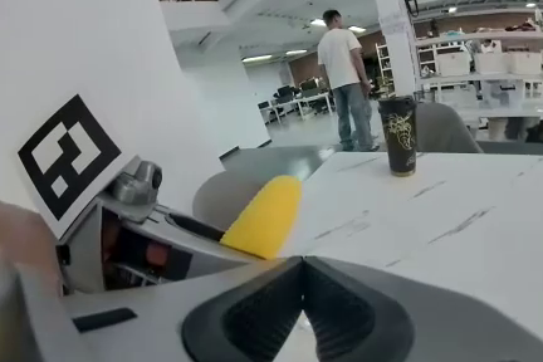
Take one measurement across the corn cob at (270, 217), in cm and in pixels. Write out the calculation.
Real span ≈ 4.0 cm
Endpoints: (248, 203), (290, 231)
Span in the image = √((290 − 248)² + (231 − 203)²) = 50 px
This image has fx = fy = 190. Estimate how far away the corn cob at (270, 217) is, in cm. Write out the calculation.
Distance = focal length × real span / span in the image = 190 × 4.0 / 50 = 15.2 cm
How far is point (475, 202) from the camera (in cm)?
28.7
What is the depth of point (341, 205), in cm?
42.6
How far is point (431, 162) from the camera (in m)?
0.450
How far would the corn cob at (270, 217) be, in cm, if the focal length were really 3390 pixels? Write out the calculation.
Distance = focal length × real span / span in the image = 3390 × 4.0 / 50 = 271.2 cm
